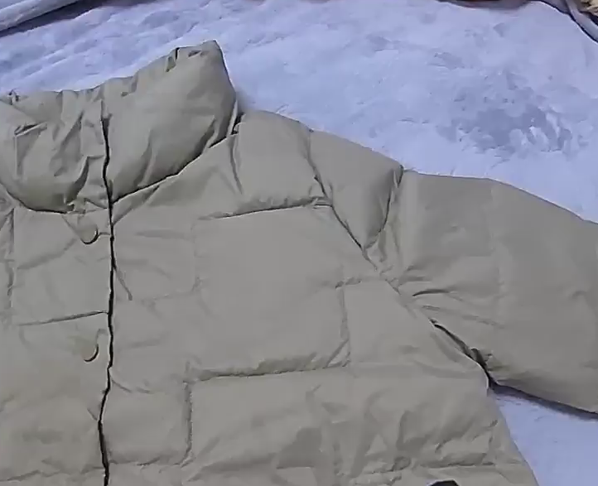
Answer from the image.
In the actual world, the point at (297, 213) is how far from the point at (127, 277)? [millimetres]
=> 132
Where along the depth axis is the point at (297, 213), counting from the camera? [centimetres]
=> 36.9
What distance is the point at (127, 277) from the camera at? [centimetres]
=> 35.6
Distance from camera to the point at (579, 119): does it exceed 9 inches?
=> yep
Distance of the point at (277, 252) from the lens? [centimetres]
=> 35.3
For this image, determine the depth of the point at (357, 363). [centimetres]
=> 30.2
